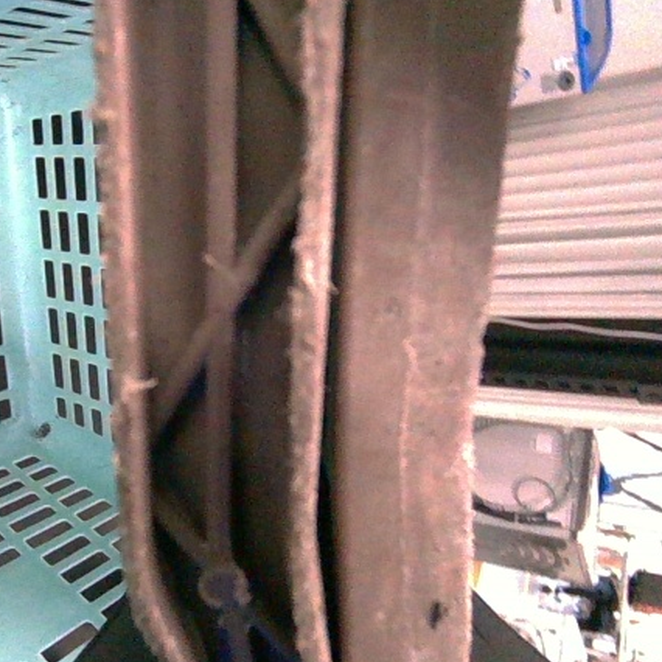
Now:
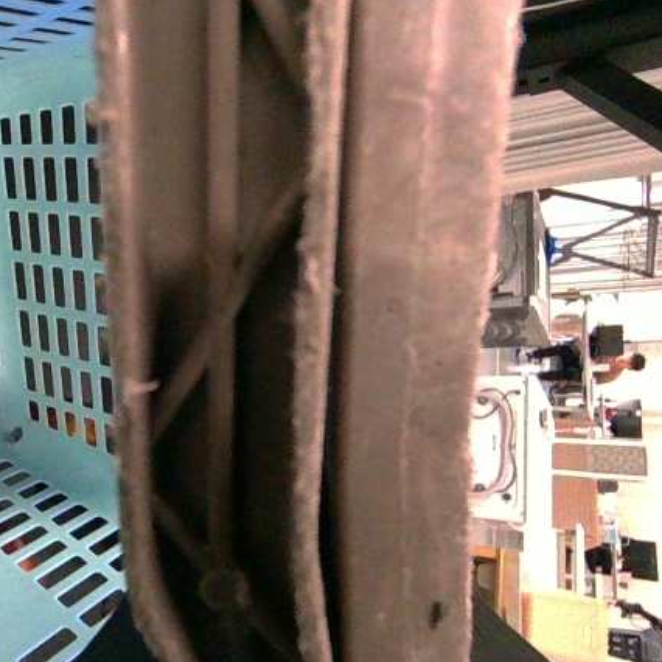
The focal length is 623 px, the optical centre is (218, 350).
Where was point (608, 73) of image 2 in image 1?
out of view
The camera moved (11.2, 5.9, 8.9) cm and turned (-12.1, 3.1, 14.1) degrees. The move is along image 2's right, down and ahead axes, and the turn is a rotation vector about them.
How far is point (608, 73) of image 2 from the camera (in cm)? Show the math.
In image 1: out of view, so can't triangulate
Estimated depth ≈ 59.5 cm
